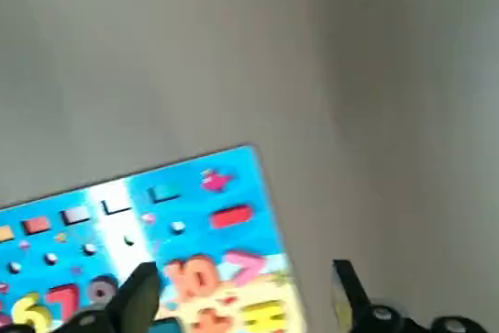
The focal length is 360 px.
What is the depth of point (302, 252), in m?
0.310
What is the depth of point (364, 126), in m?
0.286
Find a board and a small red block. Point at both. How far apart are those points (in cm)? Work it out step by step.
Board: at (52, 256), depth ≈ 31.9 cm
Small red block: at (236, 215), depth ≈ 30.2 cm
Difference in the image plane ≈ 17.3 cm
Depth difference = 31.9 - 30.2 = 1.7 cm
Total distance = √(difference in the image plane² + depth difference²) = √(17.3² + 1.7²) = 17.4 cm
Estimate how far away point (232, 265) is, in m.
0.311
